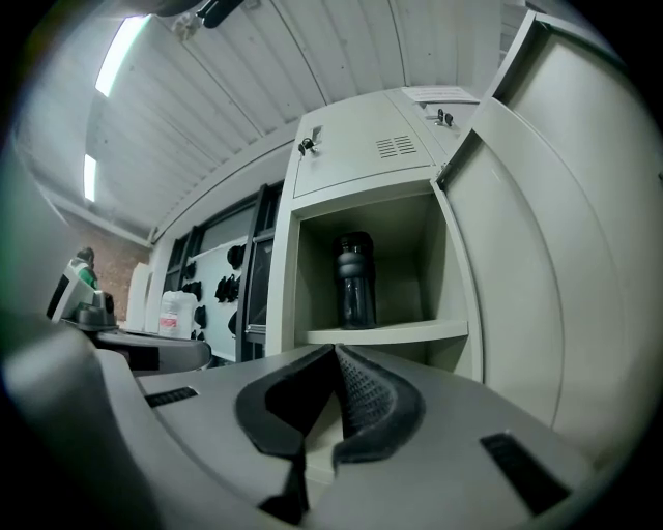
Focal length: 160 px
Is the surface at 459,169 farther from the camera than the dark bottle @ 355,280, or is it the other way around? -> dark bottle @ 355,280
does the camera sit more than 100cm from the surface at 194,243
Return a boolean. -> True
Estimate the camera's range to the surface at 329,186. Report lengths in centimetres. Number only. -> 26.9
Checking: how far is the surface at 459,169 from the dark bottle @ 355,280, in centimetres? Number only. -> 24.0
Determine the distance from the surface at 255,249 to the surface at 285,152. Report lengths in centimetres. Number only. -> 101.6
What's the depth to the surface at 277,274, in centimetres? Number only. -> 24.4
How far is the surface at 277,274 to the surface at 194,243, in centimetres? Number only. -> 311.0
